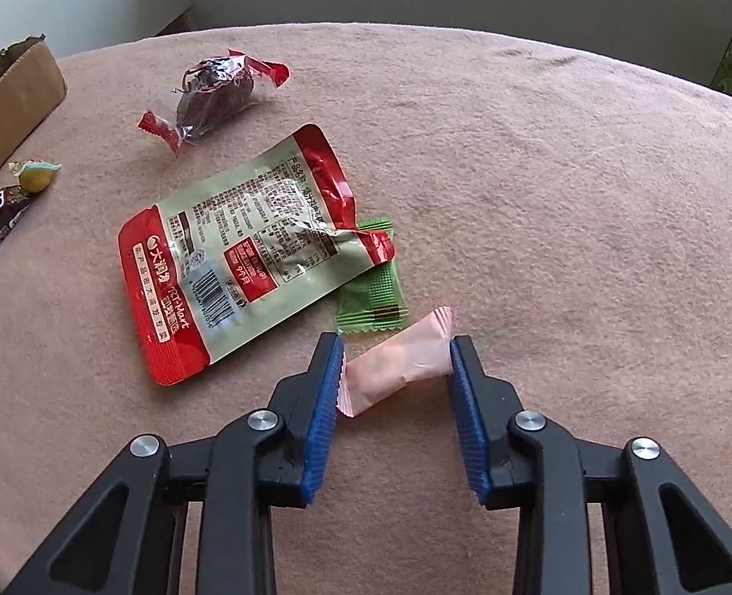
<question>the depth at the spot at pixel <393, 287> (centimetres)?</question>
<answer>The camera is 13.8 centimetres from the spot at pixel <393, 287>.</answer>
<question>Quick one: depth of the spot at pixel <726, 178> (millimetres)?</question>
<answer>That's 148 millimetres.</answer>
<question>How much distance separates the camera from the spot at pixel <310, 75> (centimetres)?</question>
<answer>Depth: 20.5 centimetres.</answer>
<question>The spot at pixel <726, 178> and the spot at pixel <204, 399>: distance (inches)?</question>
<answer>That's roughly 11.1 inches.</answer>
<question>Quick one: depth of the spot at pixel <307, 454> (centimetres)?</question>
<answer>The depth is 7.7 centimetres.</answer>
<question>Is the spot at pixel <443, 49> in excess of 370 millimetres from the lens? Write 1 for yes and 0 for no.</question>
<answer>0</answer>
